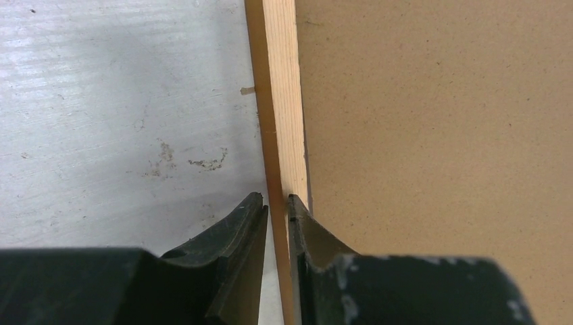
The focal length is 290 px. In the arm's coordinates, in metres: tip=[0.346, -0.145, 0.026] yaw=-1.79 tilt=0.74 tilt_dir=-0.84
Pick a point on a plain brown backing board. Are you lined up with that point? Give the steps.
Plain brown backing board: pixel (436, 78)
Going straight down, the gripper lands at: (261, 187)
Gap right in the picture: about 0.121 m
Gap up in the picture: about 0.059 m
Picture right, in the arm's axes = (cos(yaw), sin(yaw)) = (cos(-1.79), sin(-1.79)) = (-0.217, -0.976)
Picture up, in the arm's axes = (-sin(yaw), cos(yaw)) = (0.976, -0.217)
Move = gap right * picture right + gap up * picture up = 0.121 * (-0.217, -0.976) + 0.059 * (0.976, -0.217) = (0.031, -0.131) m
Target = tip + move = (0.346, -0.145) + (0.031, -0.131) = (0.377, -0.276) m
Distance to move = sqrt(0.031^2 + (-0.131)^2) = 0.135 m
Lined up (within 0.02 m)? 0.135 >= 0.02, so no
